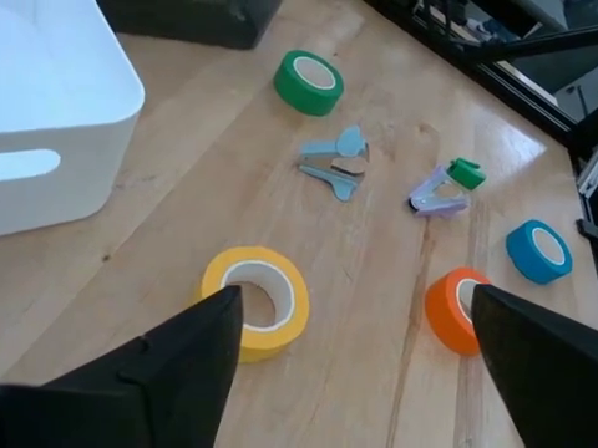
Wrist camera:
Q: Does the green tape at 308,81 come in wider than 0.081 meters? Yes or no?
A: No.
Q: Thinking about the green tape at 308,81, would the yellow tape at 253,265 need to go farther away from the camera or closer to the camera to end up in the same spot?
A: Farther.
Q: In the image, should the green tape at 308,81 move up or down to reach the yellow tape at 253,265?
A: Down.
